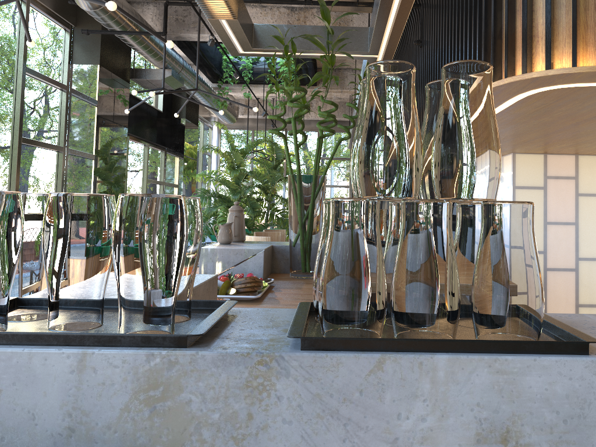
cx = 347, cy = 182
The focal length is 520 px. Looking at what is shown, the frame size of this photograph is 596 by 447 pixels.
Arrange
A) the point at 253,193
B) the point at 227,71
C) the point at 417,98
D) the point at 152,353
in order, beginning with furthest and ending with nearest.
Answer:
the point at 253,193 > the point at 227,71 > the point at 417,98 > the point at 152,353

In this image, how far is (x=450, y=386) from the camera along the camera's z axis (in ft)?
2.26

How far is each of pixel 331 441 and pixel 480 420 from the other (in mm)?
199

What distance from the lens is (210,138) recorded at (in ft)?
48.6

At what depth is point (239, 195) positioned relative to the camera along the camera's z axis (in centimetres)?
1073

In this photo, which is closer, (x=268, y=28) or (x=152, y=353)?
(x=152, y=353)

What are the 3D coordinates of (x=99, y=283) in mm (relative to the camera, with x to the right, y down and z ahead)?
(-380, 155, 793)

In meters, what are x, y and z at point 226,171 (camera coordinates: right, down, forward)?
(-2.68, -0.23, 11.44)

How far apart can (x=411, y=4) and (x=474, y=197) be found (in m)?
1.74

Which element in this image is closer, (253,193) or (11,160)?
(11,160)

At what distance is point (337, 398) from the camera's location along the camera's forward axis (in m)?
0.68

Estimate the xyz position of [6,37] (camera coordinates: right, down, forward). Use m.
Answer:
(-3.73, -1.58, 5.64)

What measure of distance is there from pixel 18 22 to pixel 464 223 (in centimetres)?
661

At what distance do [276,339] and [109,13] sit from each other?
6026 millimetres

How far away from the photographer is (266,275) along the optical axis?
2.57 metres

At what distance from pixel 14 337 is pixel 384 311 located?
0.51 meters

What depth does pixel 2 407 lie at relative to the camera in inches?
26.5

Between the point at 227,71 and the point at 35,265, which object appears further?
the point at 227,71

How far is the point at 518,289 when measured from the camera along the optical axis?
0.73 meters

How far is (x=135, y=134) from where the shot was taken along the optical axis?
8.96m

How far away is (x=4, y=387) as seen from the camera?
0.67 metres

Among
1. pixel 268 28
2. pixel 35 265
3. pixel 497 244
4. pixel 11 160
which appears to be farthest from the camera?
pixel 11 160

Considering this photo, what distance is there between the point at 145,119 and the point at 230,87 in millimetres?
2160
